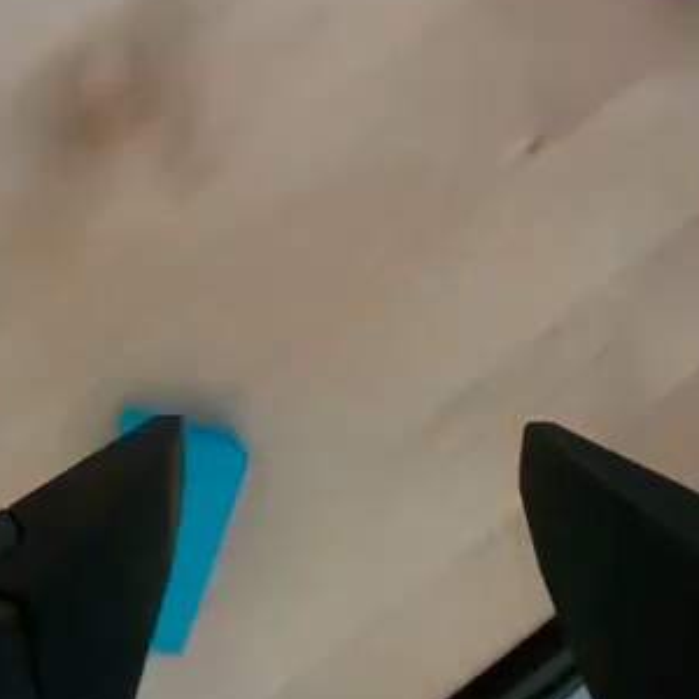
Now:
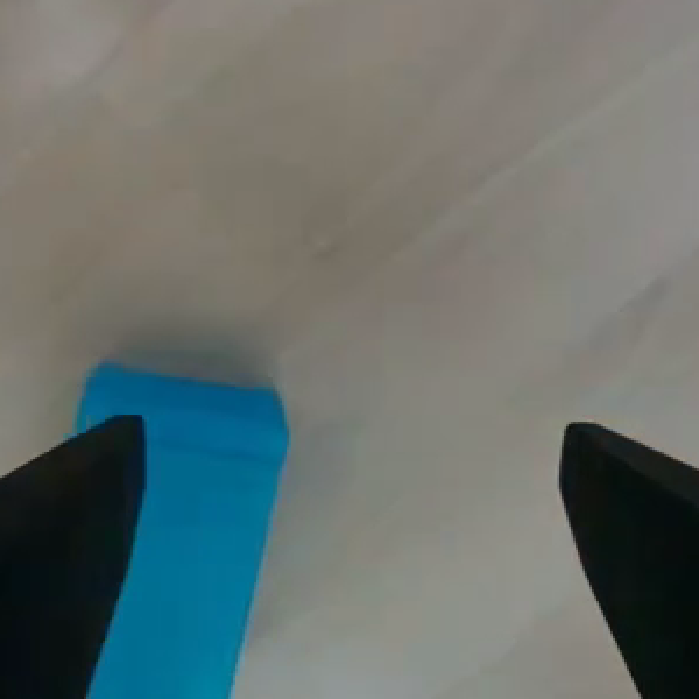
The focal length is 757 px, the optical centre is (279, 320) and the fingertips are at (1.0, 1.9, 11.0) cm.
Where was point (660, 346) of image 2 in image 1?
[470, 430]
